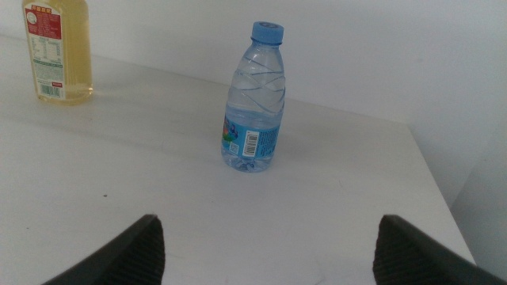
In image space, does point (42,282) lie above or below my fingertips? below
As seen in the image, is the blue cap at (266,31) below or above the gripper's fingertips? above
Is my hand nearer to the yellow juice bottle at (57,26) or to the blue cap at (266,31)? the blue cap
